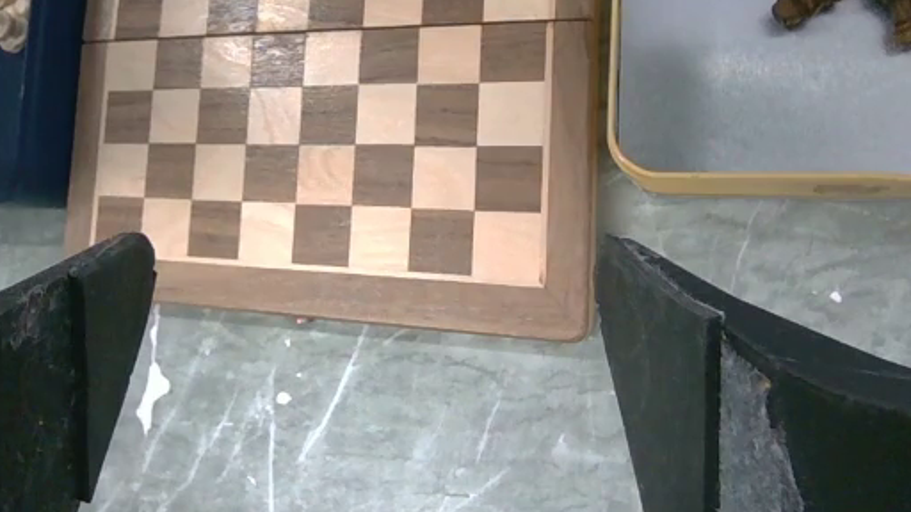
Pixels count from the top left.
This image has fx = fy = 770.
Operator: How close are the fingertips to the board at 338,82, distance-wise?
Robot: 0.247 metres
